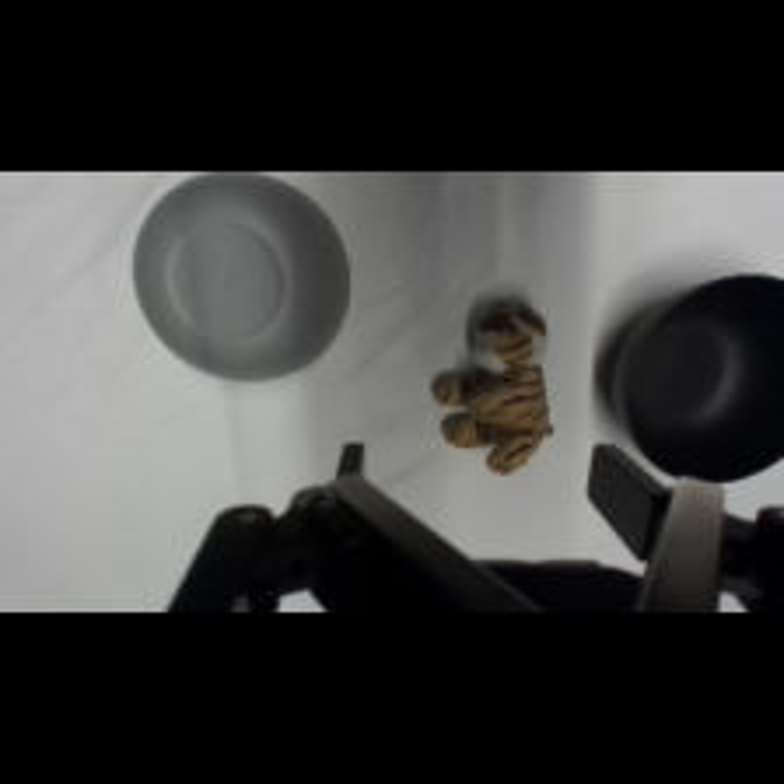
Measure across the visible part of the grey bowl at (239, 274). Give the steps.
Physical size ≈ 15.9 cm
Edge pixels: (134, 278), (348, 278)
Size in the image = 348 − 134 = 214 px
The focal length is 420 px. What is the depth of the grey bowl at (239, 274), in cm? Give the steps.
Distance from the camera = focal length × physical size / size in the image = 420 × 15.9 / 214 = 31.2 cm
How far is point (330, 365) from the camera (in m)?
0.388
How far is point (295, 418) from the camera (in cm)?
39.7
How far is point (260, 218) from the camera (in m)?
0.313
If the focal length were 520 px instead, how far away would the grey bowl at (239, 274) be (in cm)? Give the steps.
Distance from the camera = focal length × physical size / size in the image = 520 × 15.9 / 214 = 38.6 cm
